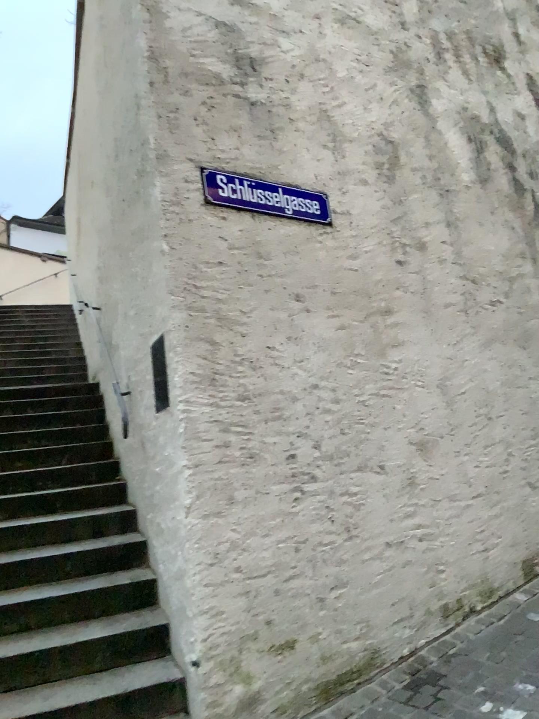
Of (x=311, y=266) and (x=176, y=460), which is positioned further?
(x=311, y=266)

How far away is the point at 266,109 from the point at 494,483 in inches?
110

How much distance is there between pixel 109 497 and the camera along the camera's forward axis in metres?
4.31

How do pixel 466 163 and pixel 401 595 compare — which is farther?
pixel 466 163

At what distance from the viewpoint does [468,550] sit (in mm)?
3643

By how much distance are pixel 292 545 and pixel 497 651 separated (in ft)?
3.97

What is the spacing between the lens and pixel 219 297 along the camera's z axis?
9.98 ft

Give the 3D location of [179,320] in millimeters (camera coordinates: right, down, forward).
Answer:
(-430, -153, 2904)

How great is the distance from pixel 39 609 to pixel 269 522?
4.51 ft

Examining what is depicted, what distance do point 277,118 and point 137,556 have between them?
2835 millimetres

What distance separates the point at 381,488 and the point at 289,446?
2.17 feet

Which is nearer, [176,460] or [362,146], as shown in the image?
[176,460]

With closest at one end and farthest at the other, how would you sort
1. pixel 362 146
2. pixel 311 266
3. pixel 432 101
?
pixel 311 266 < pixel 362 146 < pixel 432 101

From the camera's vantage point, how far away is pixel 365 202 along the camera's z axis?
3922 mm

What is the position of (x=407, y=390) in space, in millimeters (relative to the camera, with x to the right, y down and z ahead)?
(858, 239, 3695)

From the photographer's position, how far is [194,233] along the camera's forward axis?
305cm

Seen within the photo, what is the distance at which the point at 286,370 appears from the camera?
10.5 ft

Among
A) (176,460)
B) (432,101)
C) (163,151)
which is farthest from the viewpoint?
(432,101)

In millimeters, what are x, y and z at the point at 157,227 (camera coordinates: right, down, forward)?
(-593, -664, 3195)

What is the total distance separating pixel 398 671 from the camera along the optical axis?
296cm

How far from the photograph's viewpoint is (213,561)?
2.66 m

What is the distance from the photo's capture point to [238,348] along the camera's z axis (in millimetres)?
3045

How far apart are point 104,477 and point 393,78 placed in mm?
3732
